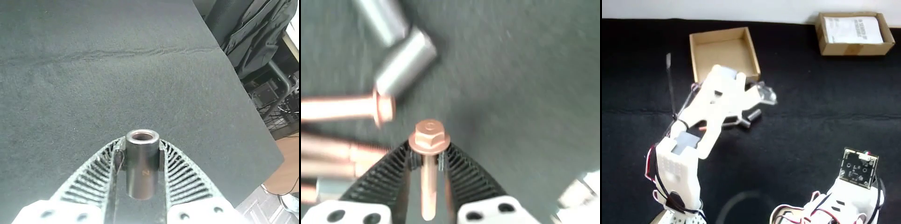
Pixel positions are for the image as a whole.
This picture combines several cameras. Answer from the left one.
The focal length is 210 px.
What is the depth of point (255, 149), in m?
0.428
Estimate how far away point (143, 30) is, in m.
0.414
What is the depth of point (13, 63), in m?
0.259
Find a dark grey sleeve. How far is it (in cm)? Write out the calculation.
Location: (141, 163)
Edges: (141, 129), (141, 199)
Size in pixels = 199 - 129 = 70 px
True size ~ 4.4 cm
Distance from the camera = focal length * true size / size in pixels = 210 * 4.4 / 70 = 13.2 cm
